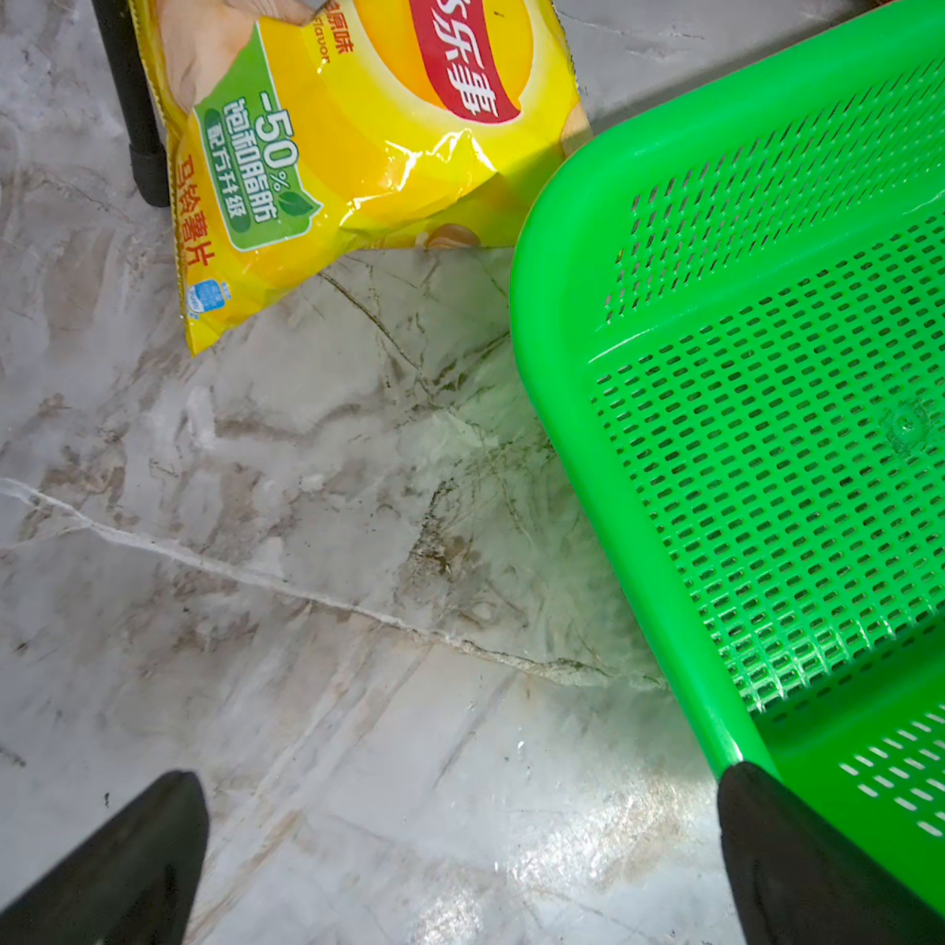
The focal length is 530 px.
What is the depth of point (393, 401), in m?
0.256
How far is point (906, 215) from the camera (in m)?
0.272
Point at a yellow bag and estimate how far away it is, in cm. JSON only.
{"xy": [368, 123], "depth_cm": 19.1}
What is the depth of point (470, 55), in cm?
20.1
